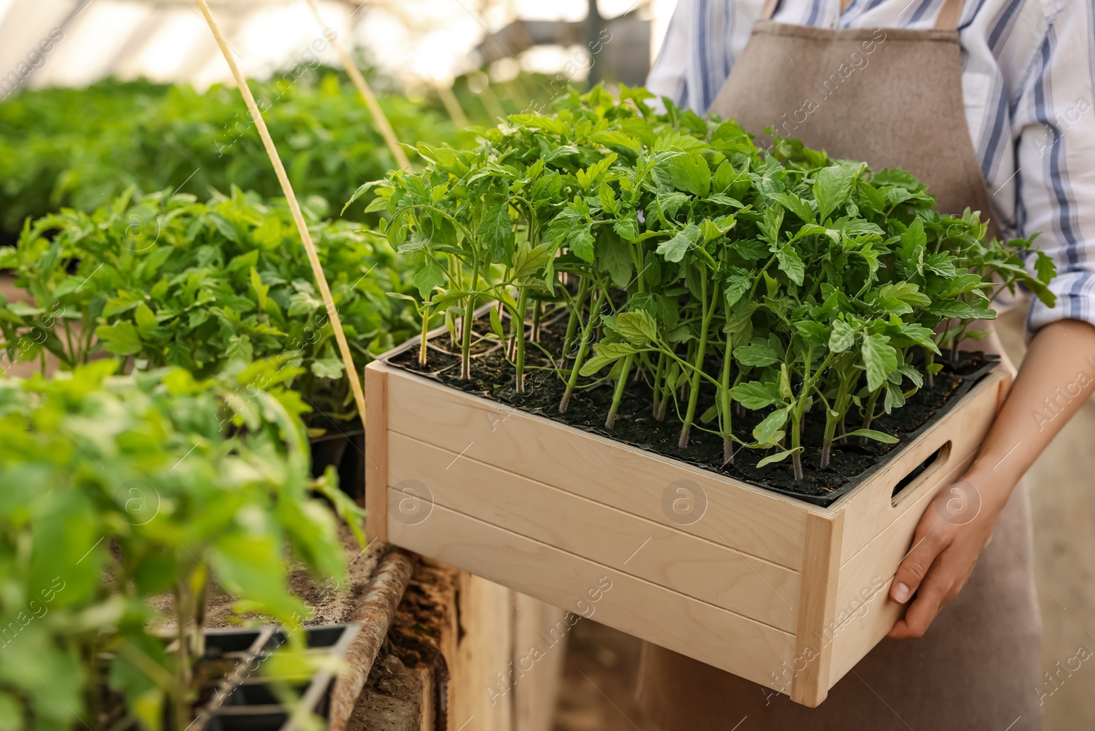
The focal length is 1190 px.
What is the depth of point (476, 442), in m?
0.903
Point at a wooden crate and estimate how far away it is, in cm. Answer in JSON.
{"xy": [655, 528], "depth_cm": 84.3}
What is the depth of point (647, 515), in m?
0.844
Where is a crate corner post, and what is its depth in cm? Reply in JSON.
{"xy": [817, 606], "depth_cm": 79.1}
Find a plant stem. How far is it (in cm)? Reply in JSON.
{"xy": [698, 362], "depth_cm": 85.3}
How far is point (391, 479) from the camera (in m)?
0.964
